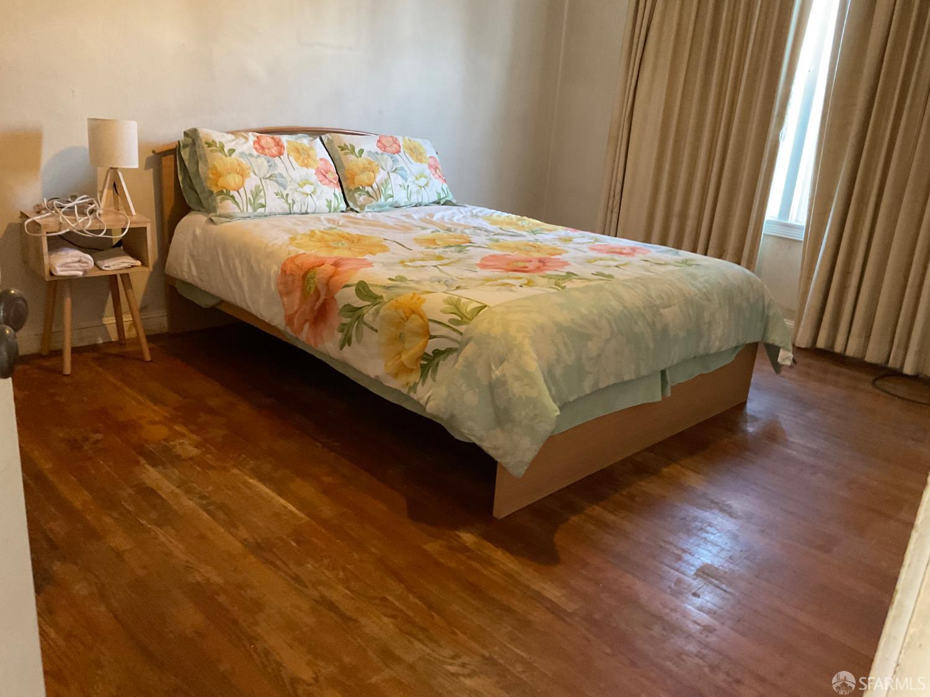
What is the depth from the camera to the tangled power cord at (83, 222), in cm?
293.7
